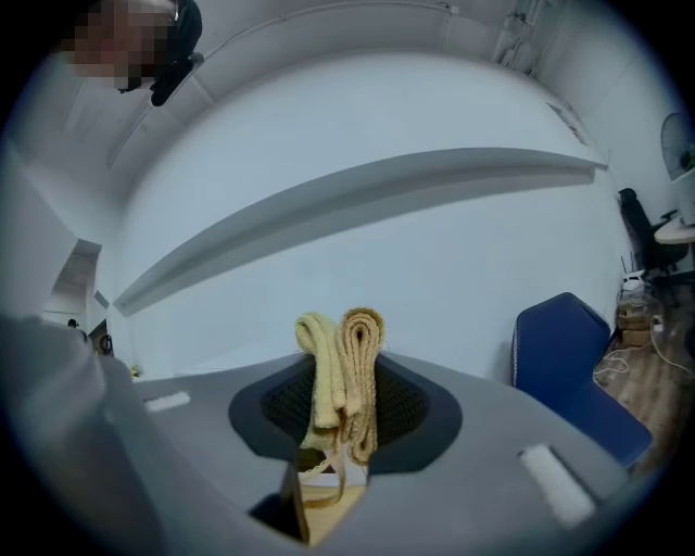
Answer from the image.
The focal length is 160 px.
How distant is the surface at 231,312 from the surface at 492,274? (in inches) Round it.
It's about 46 in.
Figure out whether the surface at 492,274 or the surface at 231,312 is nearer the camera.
It looks like the surface at 492,274 is nearer.
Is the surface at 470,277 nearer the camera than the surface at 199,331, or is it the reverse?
Looks like the surface at 470,277.
